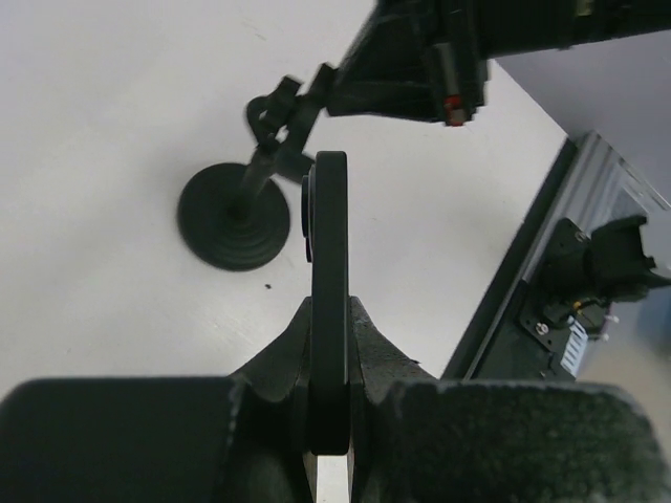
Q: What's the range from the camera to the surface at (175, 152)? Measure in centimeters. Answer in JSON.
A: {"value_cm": 41.1}
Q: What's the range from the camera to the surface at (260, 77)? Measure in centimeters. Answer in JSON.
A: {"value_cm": 47.2}
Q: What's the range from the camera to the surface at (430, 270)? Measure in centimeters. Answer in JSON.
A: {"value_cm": 49.0}
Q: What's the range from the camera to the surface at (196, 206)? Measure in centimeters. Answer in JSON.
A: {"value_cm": 39.0}
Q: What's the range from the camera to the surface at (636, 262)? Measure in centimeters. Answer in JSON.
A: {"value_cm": 43.1}
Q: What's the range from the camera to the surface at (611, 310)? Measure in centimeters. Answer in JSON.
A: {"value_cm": 58.9}
